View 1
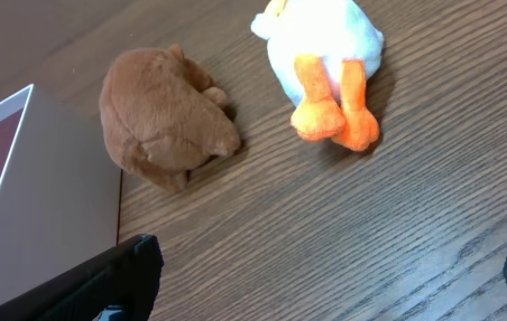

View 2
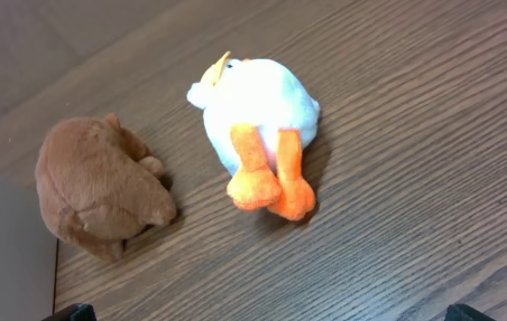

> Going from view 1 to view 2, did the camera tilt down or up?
Up
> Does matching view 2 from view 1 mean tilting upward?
Yes
